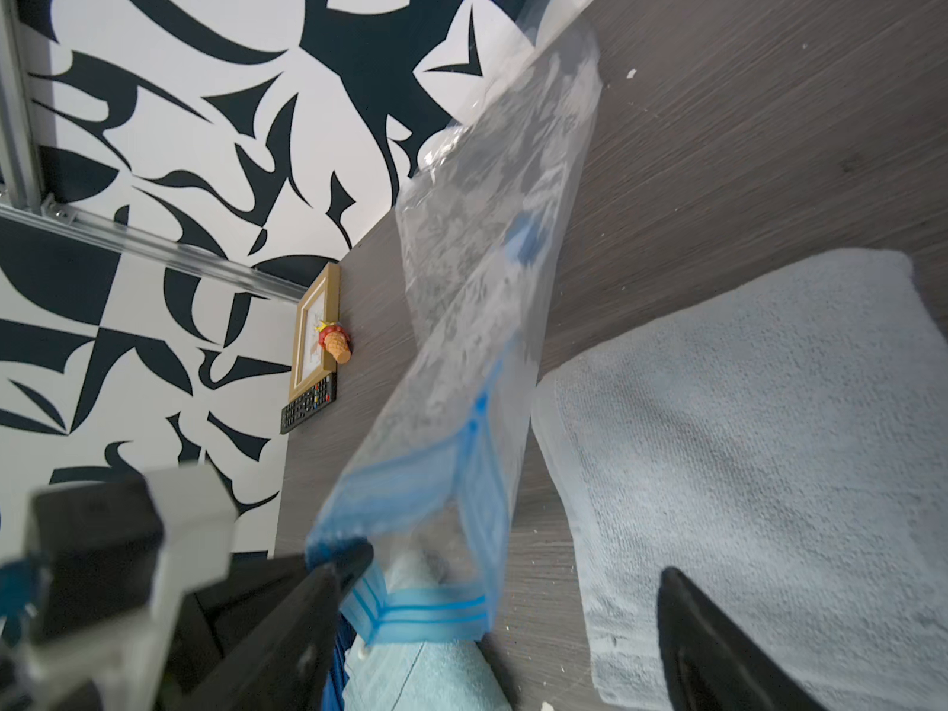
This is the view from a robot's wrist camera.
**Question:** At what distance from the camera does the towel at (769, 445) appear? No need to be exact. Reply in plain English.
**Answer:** From where the picture was taken, the towel at (769, 445) is about 0.17 metres away.

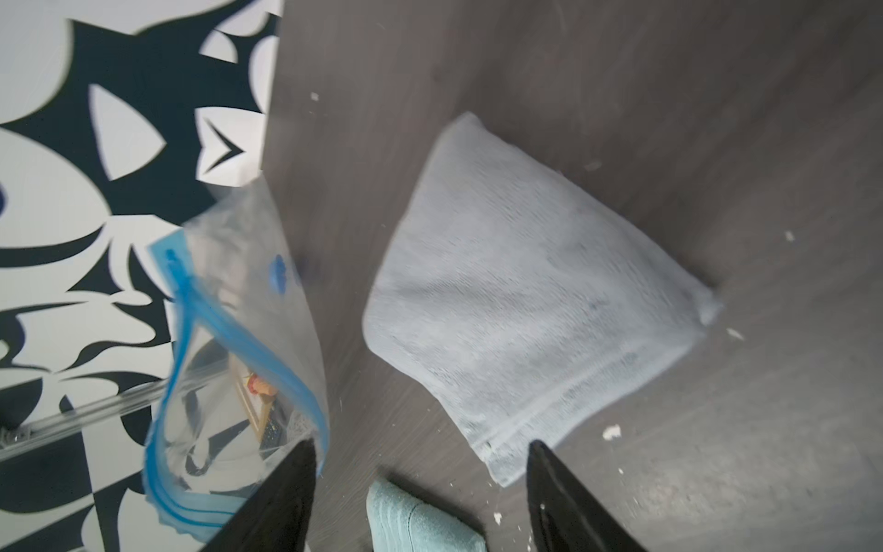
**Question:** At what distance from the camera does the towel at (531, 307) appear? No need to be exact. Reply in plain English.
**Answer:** From where the picture was taken, the towel at (531, 307) is about 0.18 metres away.

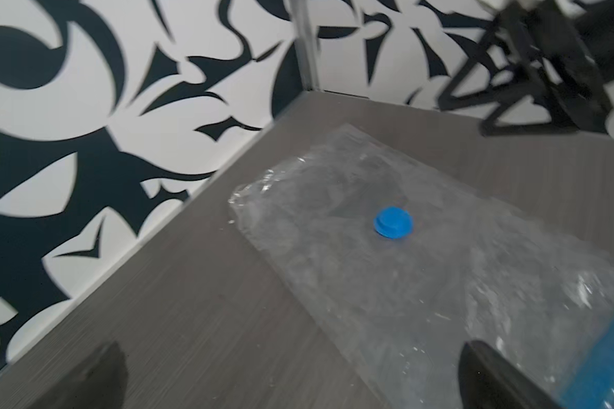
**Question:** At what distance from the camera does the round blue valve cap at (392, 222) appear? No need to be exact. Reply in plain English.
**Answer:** From where the picture was taken, the round blue valve cap at (392, 222) is about 0.49 metres away.

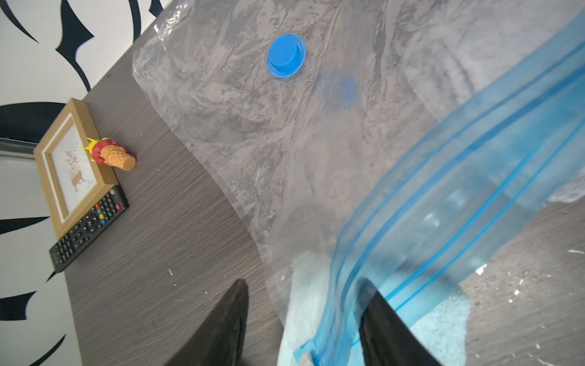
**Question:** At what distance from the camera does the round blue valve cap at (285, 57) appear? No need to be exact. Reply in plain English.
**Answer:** From where the picture was taken, the round blue valve cap at (285, 57) is about 0.24 metres away.

